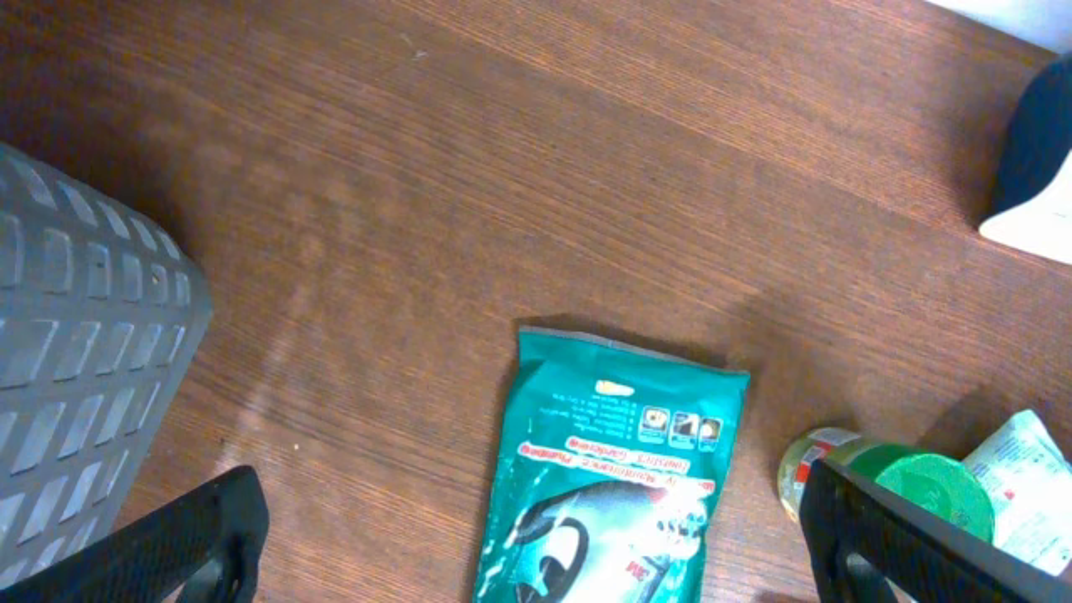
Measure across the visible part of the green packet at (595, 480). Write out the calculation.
True size ≈ 12.8 cm
Edge pixels: (498, 461), (715, 504)
Size in pixels = sqrt((715 - 498)^2 + (504 - 461)^2) = 221 px
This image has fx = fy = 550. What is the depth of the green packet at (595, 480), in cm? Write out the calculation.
Distance from the camera = focal length * true size / size in pixels = 550 * 12.8 / 221 = 31.9 cm
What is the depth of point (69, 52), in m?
0.339
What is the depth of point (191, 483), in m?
0.320
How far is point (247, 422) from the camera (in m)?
0.325
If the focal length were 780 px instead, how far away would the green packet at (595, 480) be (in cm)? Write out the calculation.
Distance from the camera = focal length * true size / size in pixels = 780 * 12.8 / 221 = 45.2 cm
